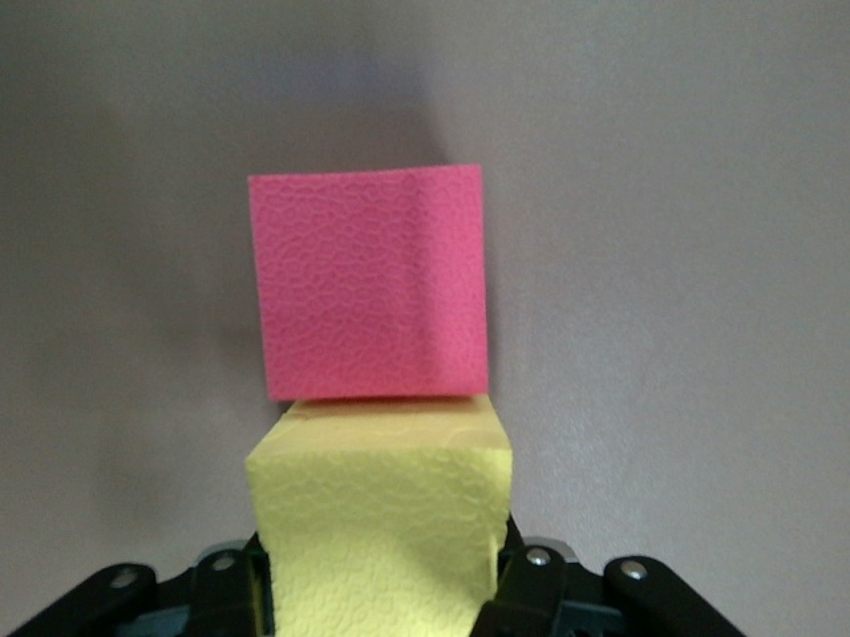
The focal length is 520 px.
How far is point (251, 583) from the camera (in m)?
0.107
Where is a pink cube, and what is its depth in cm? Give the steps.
Position in the image: (369, 258)
Edge pixels: (259, 287), (484, 279)
Size in pixels = sqrt((484 - 259)^2 + (287 - 279)^2) = 225 px
True size: about 5.8 cm
Depth = focal length * true size / size in pixels = 520 * 5.8 / 225 = 13.4 cm
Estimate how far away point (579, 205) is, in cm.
18.5
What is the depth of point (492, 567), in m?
0.117
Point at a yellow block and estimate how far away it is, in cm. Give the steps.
Position in the image: (381, 496)
Edge pixels: (255, 516), (506, 516)
Size in pixels = 506 - 255 = 251 px
True size: about 5.7 cm
Depth = focal length * true size / size in pixels = 520 * 5.7 / 251 = 11.8 cm
